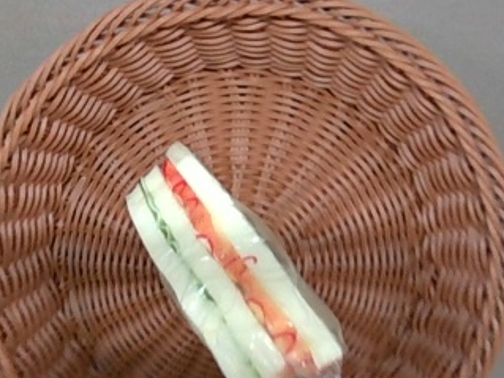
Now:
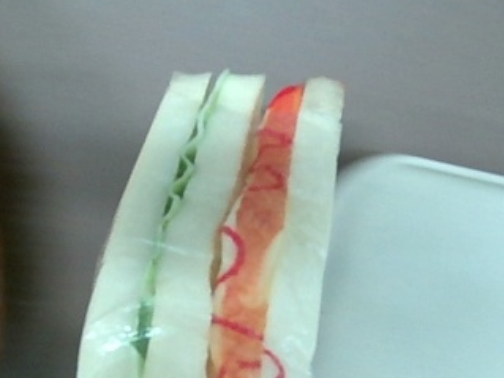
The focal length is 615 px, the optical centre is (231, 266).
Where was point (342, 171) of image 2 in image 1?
out of view
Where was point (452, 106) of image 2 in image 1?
out of view
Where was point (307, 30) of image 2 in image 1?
out of view
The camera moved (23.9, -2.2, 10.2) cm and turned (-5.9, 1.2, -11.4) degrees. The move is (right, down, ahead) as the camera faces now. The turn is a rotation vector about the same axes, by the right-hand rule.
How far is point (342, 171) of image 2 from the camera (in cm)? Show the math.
Match in image 1: out of view, so can't triangulate
Estimated depth ~ 25.7 cm
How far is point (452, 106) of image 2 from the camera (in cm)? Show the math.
Match in image 1: out of view, so can't triangulate
Estimated depth ~ 24.8 cm
